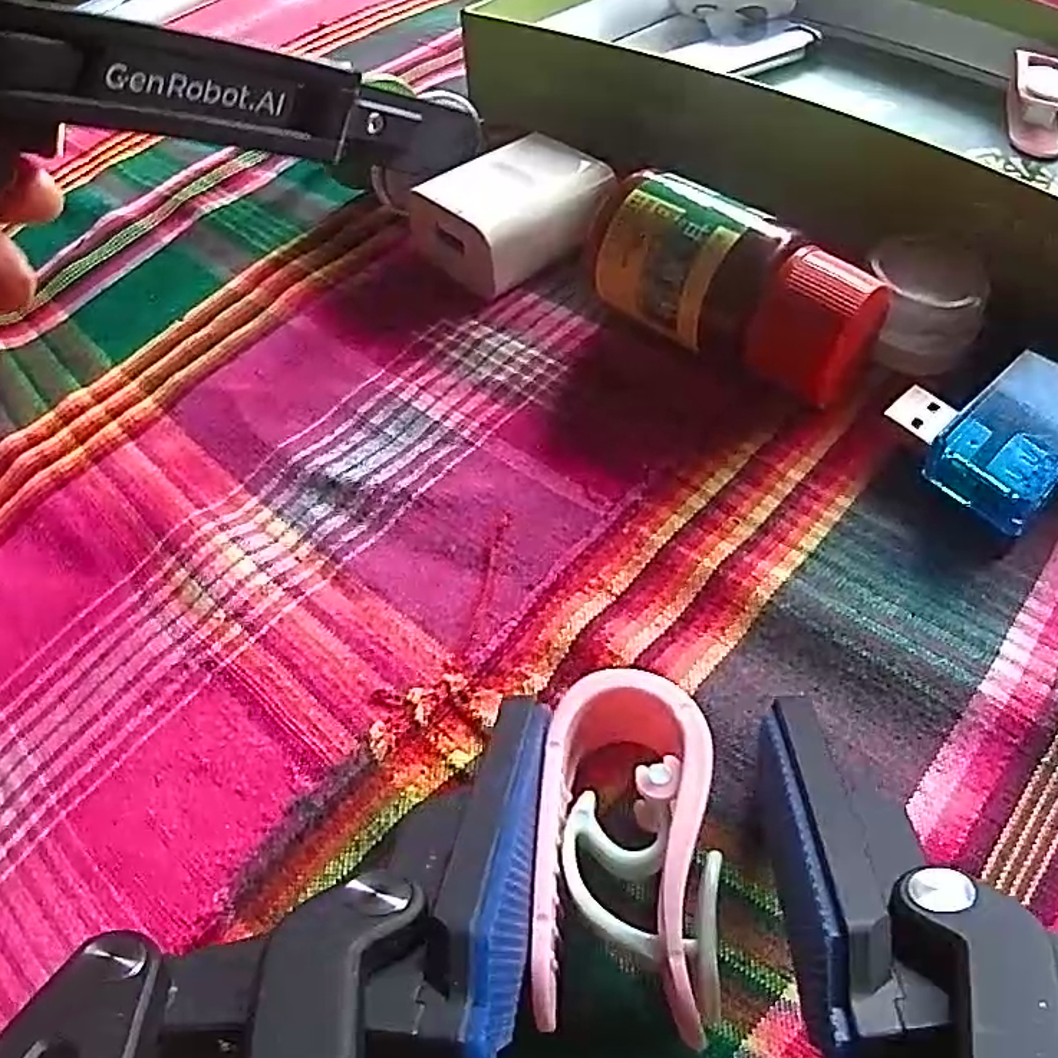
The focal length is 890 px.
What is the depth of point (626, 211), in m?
0.167
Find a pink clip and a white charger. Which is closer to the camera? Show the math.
Pink clip: pixel (616, 708), depth ≈ 11.8 cm
White charger: pixel (511, 210), depth ≈ 18.6 cm
Compare the depths: 11.8 < 18.6
Answer: pink clip
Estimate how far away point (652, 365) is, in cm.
18.1
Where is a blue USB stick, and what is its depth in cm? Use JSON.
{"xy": [998, 455], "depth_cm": 14.8}
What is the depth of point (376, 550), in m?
0.152
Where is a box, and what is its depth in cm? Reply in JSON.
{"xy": [879, 138], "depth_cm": 17.8}
